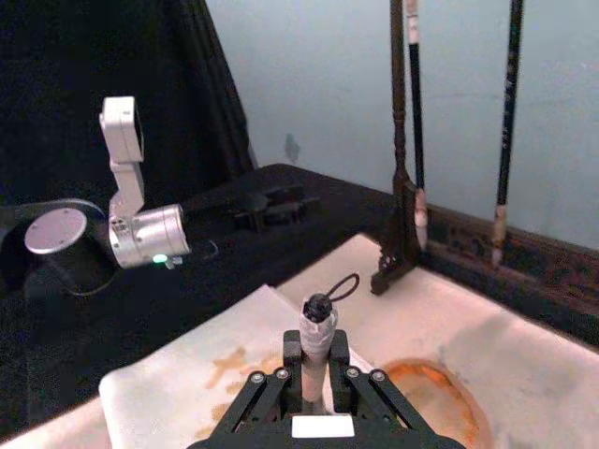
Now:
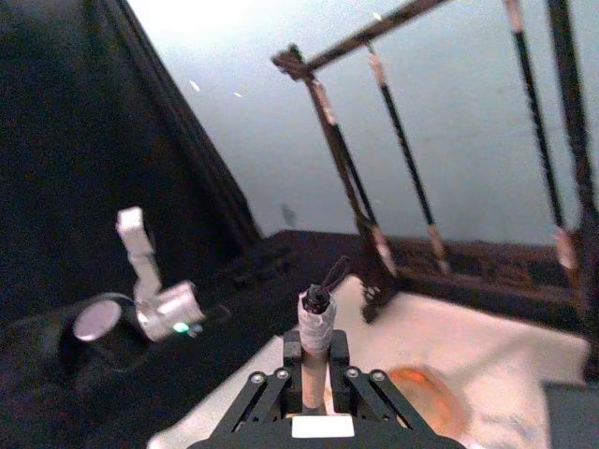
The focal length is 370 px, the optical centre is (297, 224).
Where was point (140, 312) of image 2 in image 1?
[113, 232]
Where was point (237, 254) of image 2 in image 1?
[224, 179]
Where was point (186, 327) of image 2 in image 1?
[165, 258]
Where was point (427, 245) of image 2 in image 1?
[481, 226]
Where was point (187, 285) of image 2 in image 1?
[176, 210]
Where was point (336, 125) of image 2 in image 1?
[416, 45]
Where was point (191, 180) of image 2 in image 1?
[188, 83]
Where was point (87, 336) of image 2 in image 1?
[41, 249]
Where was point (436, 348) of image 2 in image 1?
[457, 344]
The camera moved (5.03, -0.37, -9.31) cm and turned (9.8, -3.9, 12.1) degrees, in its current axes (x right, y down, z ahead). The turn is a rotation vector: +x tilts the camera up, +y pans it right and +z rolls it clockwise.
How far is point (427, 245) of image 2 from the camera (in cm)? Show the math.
Match in image 1: (481, 226)
Lens distortion: small
Corrected for the turn = (481, 226) rotated by (-9.8, 3.9, -12.1) degrees = (518, 247)
Parallax in x = 518 - 427 = 91 px
Pixels from centre = 518 - 297 = 221 px
Depth = (focal length · move right - pixels from centre · move ahead) / parallax = (370 · 5.03 - 221 · (-9.31)) / 91 = (1861.1 - (-2057.51)) / 91 = 3918.61 / 91 = 43.1 cm
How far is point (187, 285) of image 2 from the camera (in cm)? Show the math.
Match in image 1: (176, 210)
Lens distortion: small
Corrected for the turn = (176, 210) rotated by (-9.8, 3.9, -12.1) degrees = (208, 296)
Parallax in x = 208 - 187 = 21 px
Pixels from centre = 208 - 297 = -89 px
Depth = (focal length · move right - pixels from centre · move ahead) / parallax = (370 · 5.03 - (-89) · (-9.31)) / 21 = (1861.1 - 828.59) / 21 = 1032.51 / 21 = 49.2 cm
